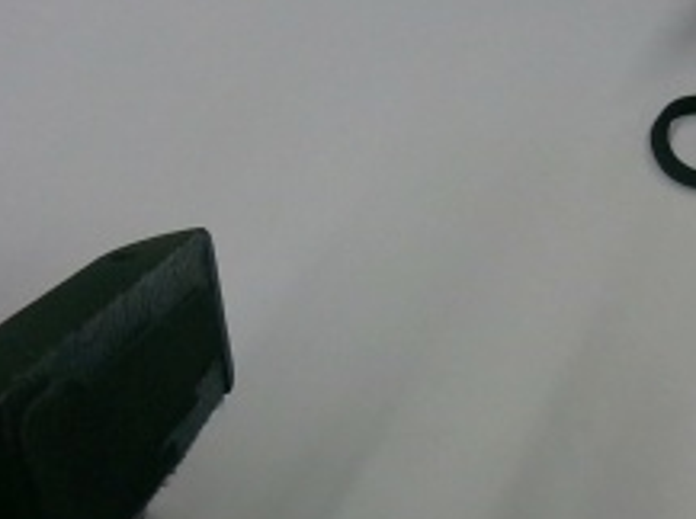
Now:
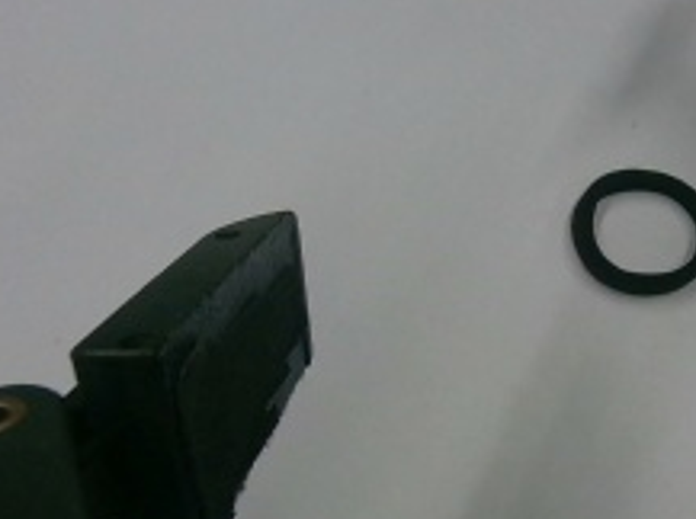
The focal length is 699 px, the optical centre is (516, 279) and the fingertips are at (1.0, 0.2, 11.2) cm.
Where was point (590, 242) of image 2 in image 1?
[665, 148]
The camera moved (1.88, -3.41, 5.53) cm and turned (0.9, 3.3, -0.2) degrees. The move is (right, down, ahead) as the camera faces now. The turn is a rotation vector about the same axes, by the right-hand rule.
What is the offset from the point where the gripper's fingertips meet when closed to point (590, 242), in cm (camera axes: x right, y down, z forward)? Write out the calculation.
Same point in image 1: (665, 148)
Lens distortion: small
Corrected for the turn = (665, 148) rotated by (-0.9, -3.3, 0.2) degrees = (623, 161)
Shift in y = 161 - 242 = -81 px
Pixels from centre = 161 - 279 = -118 px
Depth = (focal length × move down - pixels from centre × move ahead) / shift = (699 × (-3.41) - (-118) × 5.53) / (-81) = (-2383.59 - (-652.54)) / (-81) = -1731.05 / (-81) = 21.4 cm
Right of the camera = (x - centre x) × depth / focal length = (590 - 516) × 21.4 / 699 = 2.3 cm
Down from the camera = (y - centre y) × depth / focal length = (242 - 279) × 21.4 / 699 = -1.1 cm
Offset = (right, down, depth) - fingertips = (2.3, -1.1, 21.4) - (1.0, 0.2, 11.2) = (1.3, -1.3, 10.2) cm
Between the fingers? no
